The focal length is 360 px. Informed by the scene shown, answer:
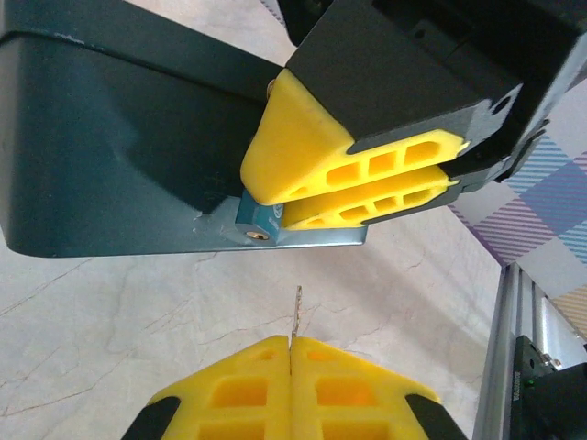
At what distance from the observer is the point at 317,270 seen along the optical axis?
0.979 feet

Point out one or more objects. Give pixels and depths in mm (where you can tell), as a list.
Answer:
- key (295, 316)
- dark-blue tin (120, 156): 98 mm
- padlock (259, 223): 119 mm
- frame rail (514, 348): 422 mm

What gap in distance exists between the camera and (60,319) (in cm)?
16.8

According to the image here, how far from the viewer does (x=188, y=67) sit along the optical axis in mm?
104

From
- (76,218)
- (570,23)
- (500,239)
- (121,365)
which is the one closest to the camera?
(570,23)

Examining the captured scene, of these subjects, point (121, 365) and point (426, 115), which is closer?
point (426, 115)

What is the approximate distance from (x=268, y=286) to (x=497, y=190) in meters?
0.520

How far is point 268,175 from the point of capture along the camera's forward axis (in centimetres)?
11.0

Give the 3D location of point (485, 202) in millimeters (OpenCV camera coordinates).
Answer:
(343, -33, 622)

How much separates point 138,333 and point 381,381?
154 mm

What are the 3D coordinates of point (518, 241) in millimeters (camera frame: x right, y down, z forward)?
(396, 35, 613)

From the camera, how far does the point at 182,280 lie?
220 mm

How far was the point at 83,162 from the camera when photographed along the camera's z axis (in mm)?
93

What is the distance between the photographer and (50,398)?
0.149 meters

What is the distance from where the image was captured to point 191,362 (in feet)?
0.632

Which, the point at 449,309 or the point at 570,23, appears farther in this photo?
the point at 449,309

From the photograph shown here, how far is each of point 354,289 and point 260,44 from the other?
0.402 metres

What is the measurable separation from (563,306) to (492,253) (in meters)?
0.138
